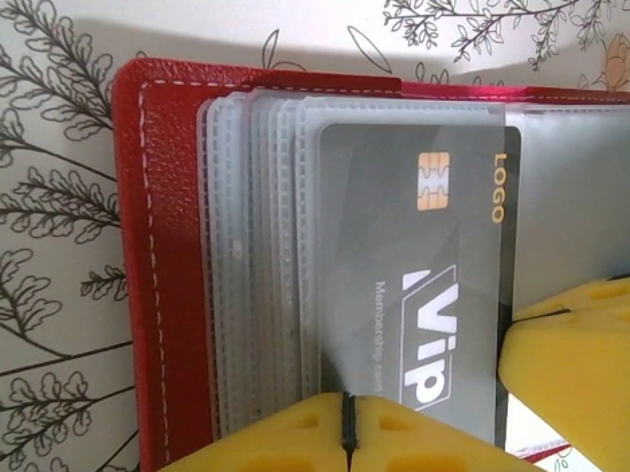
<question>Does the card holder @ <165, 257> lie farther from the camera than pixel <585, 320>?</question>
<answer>no</answer>
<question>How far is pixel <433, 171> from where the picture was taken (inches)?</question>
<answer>approx. 3.8in</answer>
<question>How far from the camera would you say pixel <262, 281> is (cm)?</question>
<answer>approx. 8.5cm</answer>
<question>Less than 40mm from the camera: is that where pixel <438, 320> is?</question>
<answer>no</answer>
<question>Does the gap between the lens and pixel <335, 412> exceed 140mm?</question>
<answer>no</answer>
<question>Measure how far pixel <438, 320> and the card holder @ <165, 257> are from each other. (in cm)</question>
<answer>approx. 5.5cm</answer>
